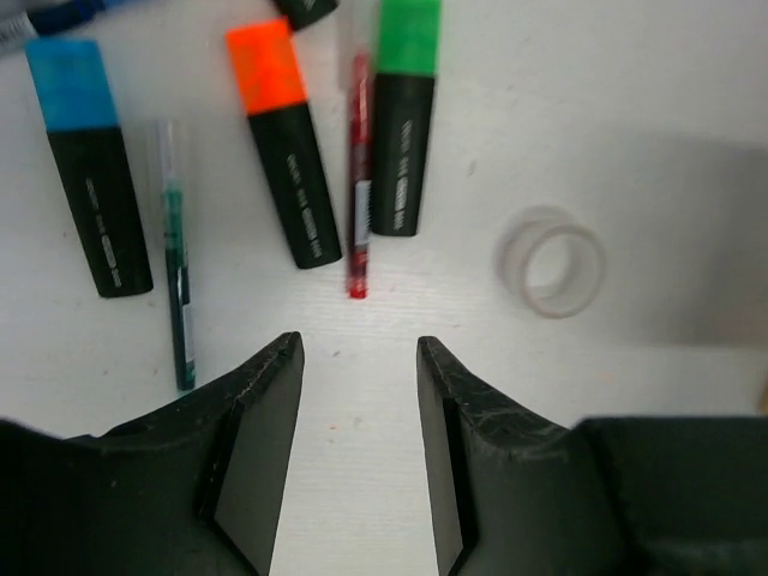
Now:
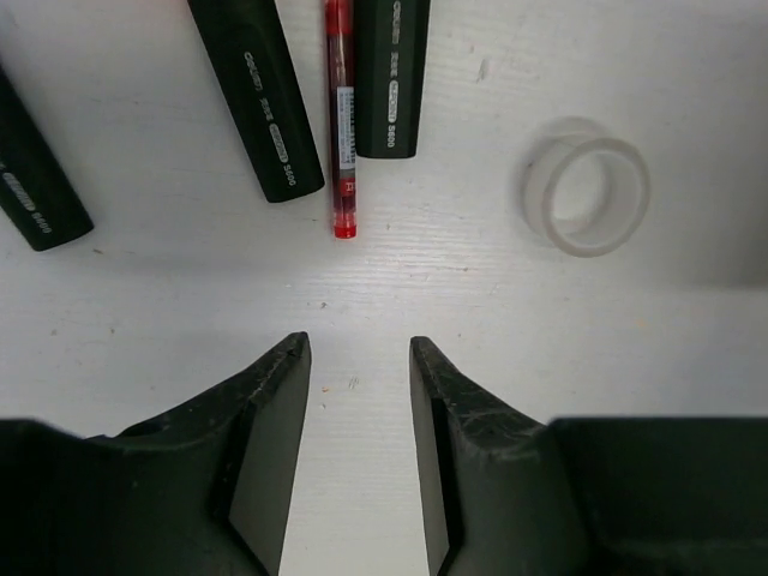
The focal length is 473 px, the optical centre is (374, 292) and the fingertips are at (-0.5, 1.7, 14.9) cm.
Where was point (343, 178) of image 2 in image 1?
[358, 251]
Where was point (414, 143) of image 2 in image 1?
[416, 225]
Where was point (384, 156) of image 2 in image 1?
[392, 234]
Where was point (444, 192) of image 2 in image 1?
[440, 264]
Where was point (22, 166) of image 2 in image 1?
[119, 231]
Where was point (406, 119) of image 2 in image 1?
[411, 206]
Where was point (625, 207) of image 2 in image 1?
[586, 278]
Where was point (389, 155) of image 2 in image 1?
[396, 234]
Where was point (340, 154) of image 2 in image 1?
[356, 233]
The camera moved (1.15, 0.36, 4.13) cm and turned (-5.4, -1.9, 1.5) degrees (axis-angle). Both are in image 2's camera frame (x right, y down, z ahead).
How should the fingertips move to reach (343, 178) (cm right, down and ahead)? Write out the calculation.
Same point in image 1: (358, 251)
Lens distortion: small
Corrected for the turn = (358, 251) rotated by (5.4, 1.9, -1.5) degrees = (372, 206)
Disparity in x = 372 − 343 = 29 px
Pixels from centre = 372 − 374 = -2 px
Depth = (focal length × move right − pixels from centre × move ahead) / disparity = (473 × 1.15 − (-2) × 4.13) / 29 = (543.95 − (-8.26)) / 29 = 552.21 / 29 = 19.0 cm
Right of the camera = (x − centre x) × depth / focal length = (343 − 374) × 19.0 / 473 = -1.2 cm
Down from the camera = (y − centre y) × depth / focal length = (178 − 292) × 19.0 / 473 = -4.6 cm
From the fingertips = (right, down, depth) − fingertips = (-1.2, -4.6, 19.0) − (-0.5, 1.7, 14.9) = (-0.7, -6.3, 4.1) cm
Between the fingers? no
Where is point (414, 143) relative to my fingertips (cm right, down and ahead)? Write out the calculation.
Same point in image 1: (416, 225)
Lens distortion: small
Corrected for the turn = (416, 225) rotated by (5.4, 1.9, -1.5) degrees = (430, 177)
Disparity in y = 177 − 143 = 34 px
Pixels from centre = 177 − 292 = -115 px
Depth = (focal length × move down − pixels from centre × move ahead) / disparity = (473 × 0.36 − (-115) × 4.13) / 34 = (170.28 − (-474.95)) / 34 = 645.23 / 34 = 19.0 cm
Right of the camera = (x − centre x) × depth / focal length = (414 − 374) × 19.0 / 473 = 1.6 cm
Down from the camera = (y − centre y) × depth / focal length = (143 − 292) × 19.0 / 473 = -6.0 cm
From the fingertips = (right, down, depth) − fingertips = (1.6, -6.0, 19.0) − (-0.5, 1.7, 14.9) = (2.1, -7.7, 4.1) cm
Between the fingers? no
